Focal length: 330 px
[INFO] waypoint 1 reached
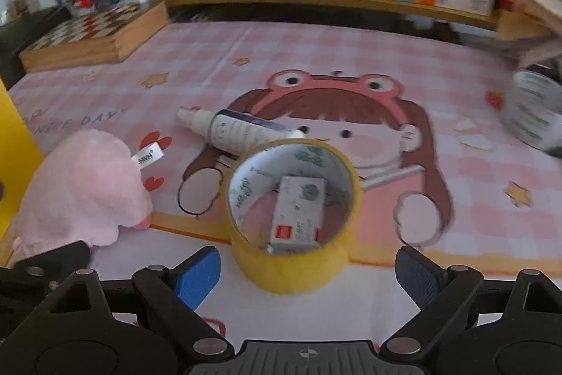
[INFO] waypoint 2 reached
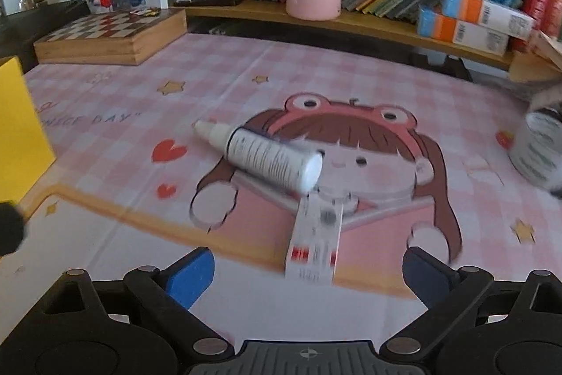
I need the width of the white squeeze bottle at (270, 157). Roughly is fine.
3 cm.
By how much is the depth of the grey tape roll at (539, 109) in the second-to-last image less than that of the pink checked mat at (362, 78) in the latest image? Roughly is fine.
16 cm.
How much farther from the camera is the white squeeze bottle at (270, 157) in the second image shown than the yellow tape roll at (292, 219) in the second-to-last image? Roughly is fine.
4 cm.
